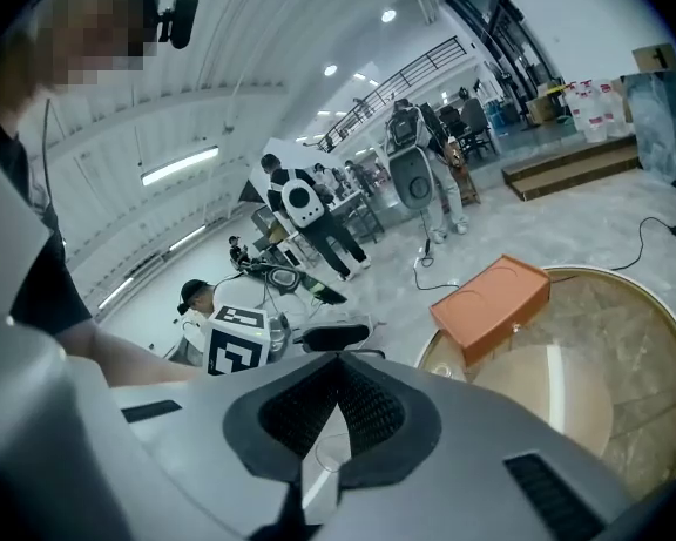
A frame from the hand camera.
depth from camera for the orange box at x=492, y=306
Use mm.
roughly 287 mm
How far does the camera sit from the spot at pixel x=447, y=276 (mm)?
roughly 1160 mm
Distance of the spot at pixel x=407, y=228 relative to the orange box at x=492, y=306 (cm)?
roughly 228 cm
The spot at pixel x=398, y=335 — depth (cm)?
roughly 106 cm
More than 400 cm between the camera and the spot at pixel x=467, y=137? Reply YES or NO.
NO
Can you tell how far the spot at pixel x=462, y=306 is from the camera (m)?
roughly 0.34 m
